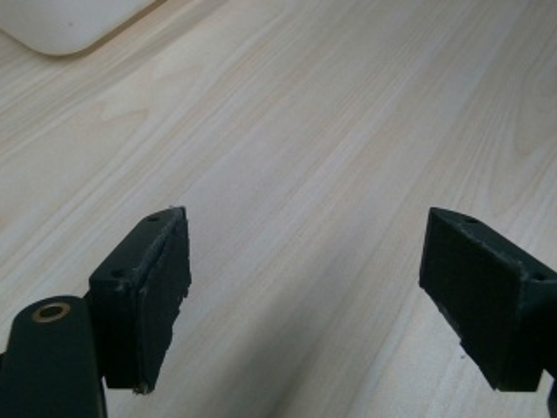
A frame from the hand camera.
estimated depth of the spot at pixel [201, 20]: 9 inches
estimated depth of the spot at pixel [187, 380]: 5 inches
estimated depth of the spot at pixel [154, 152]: 7 inches
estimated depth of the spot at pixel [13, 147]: 7 inches
